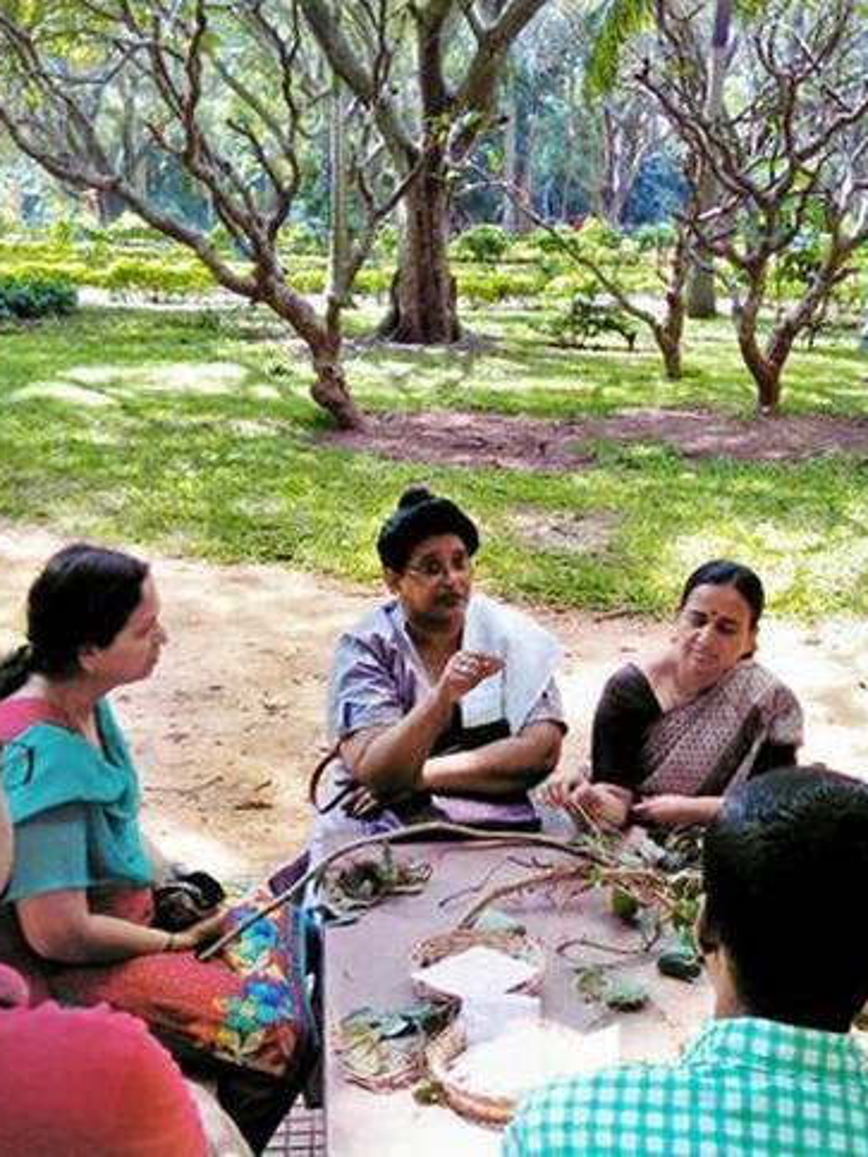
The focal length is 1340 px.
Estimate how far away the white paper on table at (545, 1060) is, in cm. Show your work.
Opposite edges: (457, 1087), (620, 1027)
True span ≈ 24.9 cm
Span in the image = √((620 − 457)² + (1087 − 1027)²) = 174 px
Depth = focal length × true span / span in the image = 1340 × 24.9 / 174 = 191.8 cm
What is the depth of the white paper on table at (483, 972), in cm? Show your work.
Opposite edges: (413, 980), (537, 966)
True span ≈ 19.4 cm
Span in the image = √((537 − 413)² + (980 − 966)²) = 125 px
Depth = focal length × true span / span in the image = 1340 × 19.4 / 125 = 208.0 cm
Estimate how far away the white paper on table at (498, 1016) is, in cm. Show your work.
Opposite edges: (454, 1024), (541, 1000)
True span ≈ 13.5 cm
Span in the image = √((541 − 454)² + (1024 − 1000)²) = 90 px
Depth = focal length × true span / span in the image = 1340 × 13.5 / 90 = 201.0 cm
